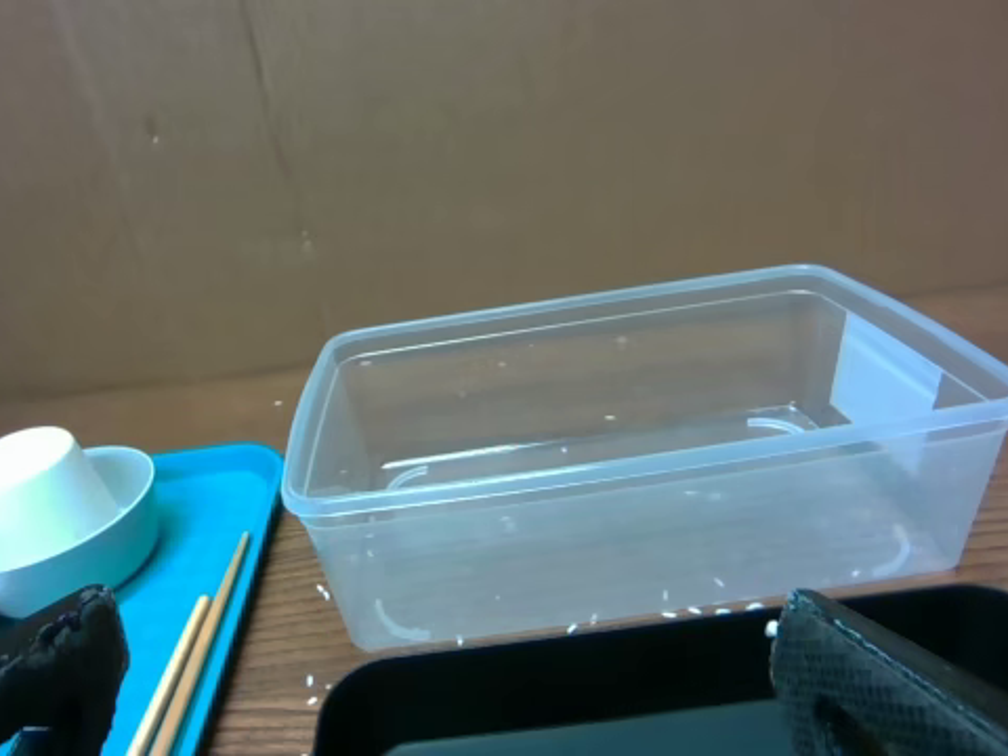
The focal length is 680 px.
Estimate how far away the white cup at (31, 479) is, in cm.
39.4
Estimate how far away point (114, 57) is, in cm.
53.3
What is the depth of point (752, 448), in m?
0.266
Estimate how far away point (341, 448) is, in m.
0.380
